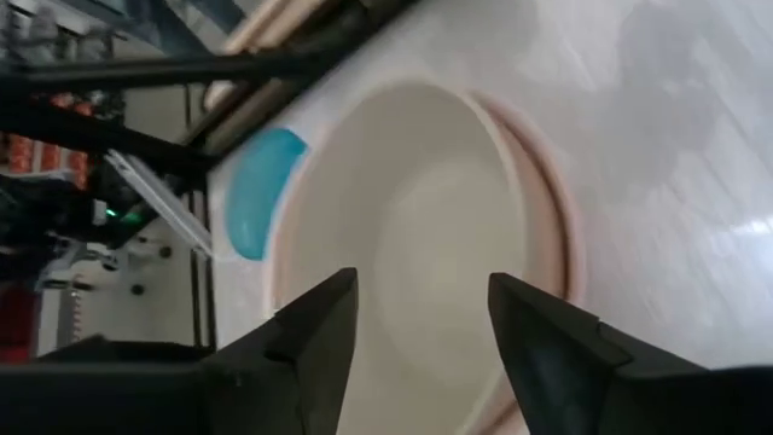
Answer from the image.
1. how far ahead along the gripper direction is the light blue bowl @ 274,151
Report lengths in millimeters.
304 millimeters
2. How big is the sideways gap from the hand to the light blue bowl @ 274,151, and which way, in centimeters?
12.9 centimeters to the left
